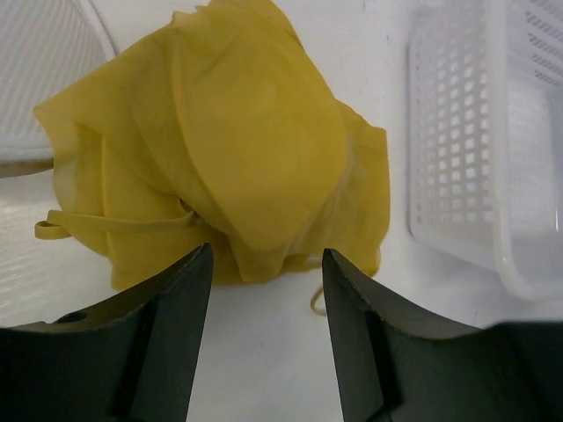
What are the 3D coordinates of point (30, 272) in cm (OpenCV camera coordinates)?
(-13.0, 3.1, 17.6)

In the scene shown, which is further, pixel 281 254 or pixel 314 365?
pixel 314 365

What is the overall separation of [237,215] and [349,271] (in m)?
0.084

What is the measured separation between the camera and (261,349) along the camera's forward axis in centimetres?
23.9

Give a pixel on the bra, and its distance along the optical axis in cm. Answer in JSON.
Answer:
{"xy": [238, 141], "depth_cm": 19.7}

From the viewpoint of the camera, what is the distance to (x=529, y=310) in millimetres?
416

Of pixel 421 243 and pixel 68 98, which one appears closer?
pixel 68 98

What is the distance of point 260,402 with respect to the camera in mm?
237

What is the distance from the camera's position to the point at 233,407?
22.7cm

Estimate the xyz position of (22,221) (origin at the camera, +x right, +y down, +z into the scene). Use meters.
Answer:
(-0.133, 0.004, 0.175)

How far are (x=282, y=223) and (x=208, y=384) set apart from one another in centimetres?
11.6

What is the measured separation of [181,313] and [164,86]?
113 millimetres

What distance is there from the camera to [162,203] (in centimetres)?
16.8

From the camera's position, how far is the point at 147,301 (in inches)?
3.37

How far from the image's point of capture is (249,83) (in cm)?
20.8

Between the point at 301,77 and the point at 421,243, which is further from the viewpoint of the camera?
the point at 421,243

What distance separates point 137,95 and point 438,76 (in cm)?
23.4

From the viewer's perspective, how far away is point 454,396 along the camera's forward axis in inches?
1.76
